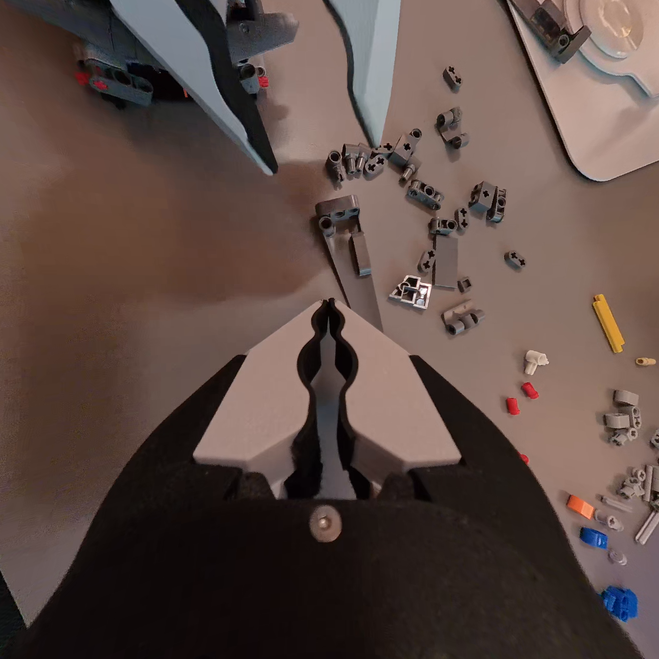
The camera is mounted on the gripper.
From where the picture was taken, the long grey wedge panel at <360, 294> is about 16.2 centimeters away.
From where the picture was taken, the yellow bar at <607, 321> is about 20.0 centimeters away.
Comparing pixel <378, 178> and the tabletop at <138, 247>, the more distant object is pixel <378, 178>.
